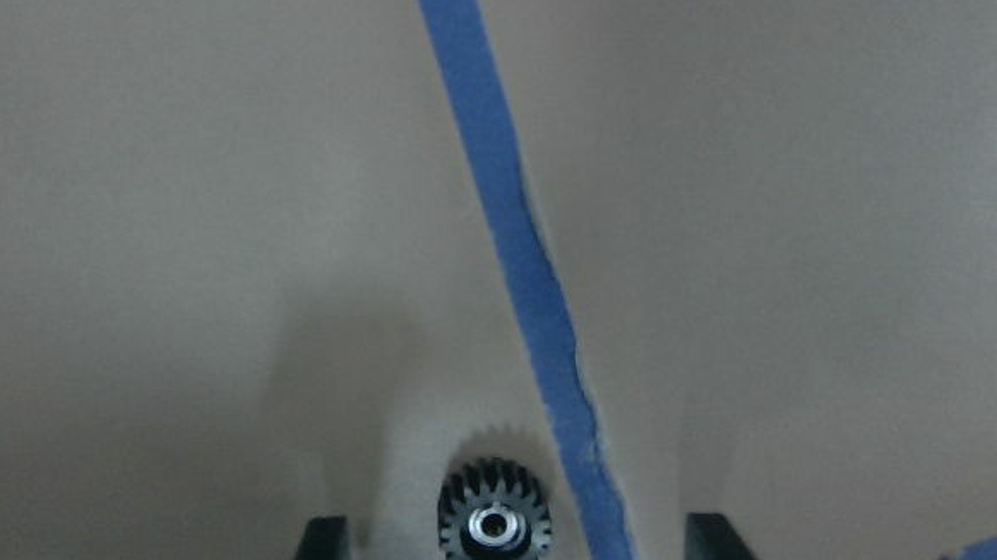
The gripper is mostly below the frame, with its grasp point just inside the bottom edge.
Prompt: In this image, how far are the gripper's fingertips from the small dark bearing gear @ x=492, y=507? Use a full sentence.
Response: The small dark bearing gear @ x=492, y=507 sits 1.3 cm from the gripper's fingertips.

